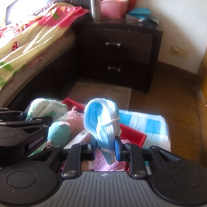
From where the picture was taken, the pink pig plush at (74,118) is about 12.9 inches away.
When the towel at (45,108) and the light blue face mask at (100,116) are compared by distance to the camera, the closer is the light blue face mask.
In camera coordinates, pixel (138,134) has a depth of 11.5 inches.
